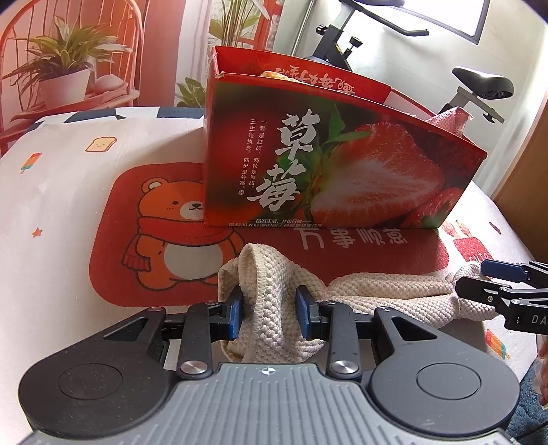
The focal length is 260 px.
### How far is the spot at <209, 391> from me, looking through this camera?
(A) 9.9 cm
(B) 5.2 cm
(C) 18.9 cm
(B) 5.2 cm

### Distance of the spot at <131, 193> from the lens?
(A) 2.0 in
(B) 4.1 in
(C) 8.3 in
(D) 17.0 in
(C) 8.3 in

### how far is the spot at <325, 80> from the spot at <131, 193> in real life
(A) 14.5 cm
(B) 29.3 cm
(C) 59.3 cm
(B) 29.3 cm

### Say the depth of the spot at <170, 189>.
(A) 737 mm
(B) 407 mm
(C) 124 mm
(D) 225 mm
(D) 225 mm

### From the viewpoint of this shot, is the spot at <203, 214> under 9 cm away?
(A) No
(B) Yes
(A) No

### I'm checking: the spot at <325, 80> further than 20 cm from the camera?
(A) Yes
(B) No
(A) Yes

